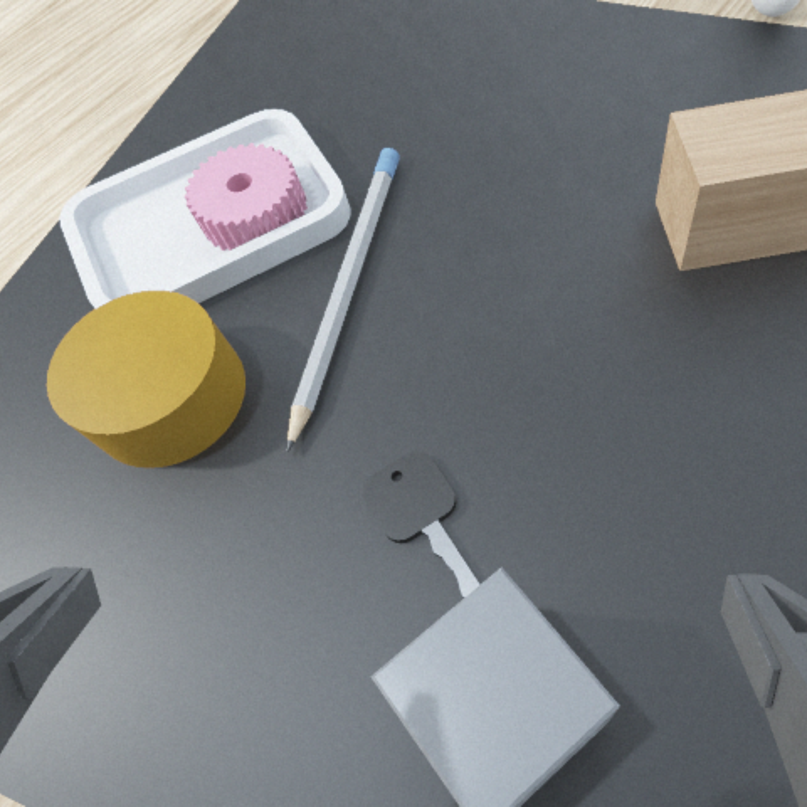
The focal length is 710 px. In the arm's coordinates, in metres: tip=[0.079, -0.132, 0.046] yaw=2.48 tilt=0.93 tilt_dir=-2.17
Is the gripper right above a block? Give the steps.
Block: at (495, 696)
Spot straight below the gripper: (479, 686)
Gap right in the picture: about 0.004 m
Gap up in the picture: about -0.002 m
Picture right, in the arm's axes = (cos(yaw), sin(yaw)) = (cos(2.48), sin(2.48)) = (-0.789, 0.614)
Picture up, in the arm's axes = (-sin(yaw), cos(yaw)) = (-0.614, -0.789)
Move = gap right * picture right + gap up * picture up = 0.004 * (-0.789, 0.614) + (-0.002) * (-0.614, -0.789) = (-0.002, 0.004) m
Target = tip + move = (0.079, -0.132) + (-0.002, 0.004) = (0.077, -0.128) m
Length of the move = sqrt((-0.002)^2 + 0.004^2) = 0.004 m
Lined up (within 0.02 m)? 0.004 < 0.02, so yes
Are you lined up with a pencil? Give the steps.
Pencil: at (342, 296)
Spot straight below the gripper: (479, 686)
Gap right in the picture: about -0.059 m
Gap up in the picture: about 0.146 m
Picture right, in the arm's axes = (cos(yaw), sin(yaw)) = (cos(2.48), sin(2.48)) = (-0.789, 0.614)
Picture up, in the arm's axes = (-sin(yaw), cos(yaw)) = (-0.614, -0.789)
Move = gap right * picture right + gap up * picture up = -0.059 * (-0.789, 0.614) + 0.146 * (-0.614, -0.789) = (-0.043, -0.151) m
Target = tip + move = (0.079, -0.132) + (-0.043, -0.151) = (0.036, -0.283) m
Length of the move = sqrt((-0.043)^2 + (-0.151)^2) = 0.157 m
Lined up (within 0.02 m)? 0.157 >= 0.02, so no
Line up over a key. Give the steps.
Key: at (417, 508)
Spot straight below the gripper: (479, 686)
Gap right in the picture: about -0.025 m
Gap up in the picture: about 0.060 m
Picture right, in the arm's axes = (cos(yaw), sin(yaw)) = (cos(2.48), sin(2.48)) = (-0.789, 0.614)
Picture up, in the arm's axes = (-sin(yaw), cos(yaw)) = (-0.614, -0.789)
Move = gap right * picture right + gap up * picture up = -0.025 * (-0.789, 0.614) + 0.060 * (-0.614, -0.789) = (-0.017, -0.063) m
Target = tip + move = (0.079, -0.132) + (-0.017, -0.063) = (0.062, -0.195) m
Length of the move = sqrt((-0.017)^2 + (-0.063)^2) = 0.065 m
Lined up before the move (within 0.02 m)? 0.065 >= 0.02, so no
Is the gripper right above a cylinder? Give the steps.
Cylinder: at (147, 379)
Spot straight below the gripper: (479, 686)
Gap right in the picture: about -0.117 m
Gap up in the picture: about 0.099 m
Picture right, in the arm's axes = (cos(yaw), sin(yaw)) = (cos(2.48), sin(2.48)) = (-0.789, 0.614)
Picture up, in the arm's axes = (-sin(yaw), cos(yaw)) = (-0.614, -0.789)
Move = gap right * picture right + gap up * picture up = -0.117 * (-0.789, 0.614) + 0.099 * (-0.614, -0.789) = (0.032, -0.150) m
Target = tip + move = (0.079, -0.132) + (0.032, -0.150) = (0.111, -0.282) m
Length of the move = sqrt(0.032^2 + (-0.150)^2) = 0.153 m
Lined up (within 0.02 m)? 0.153 >= 0.02, so no
